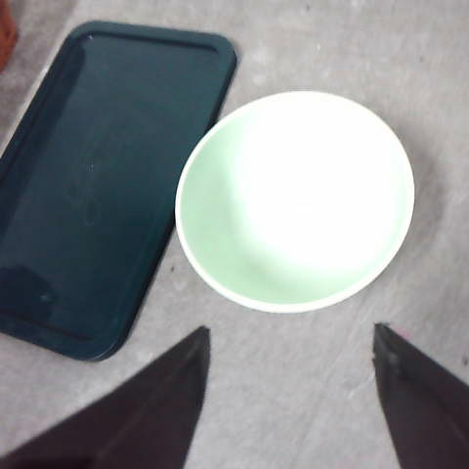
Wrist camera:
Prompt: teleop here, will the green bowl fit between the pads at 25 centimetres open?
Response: yes

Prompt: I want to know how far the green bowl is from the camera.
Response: about 31 centimetres

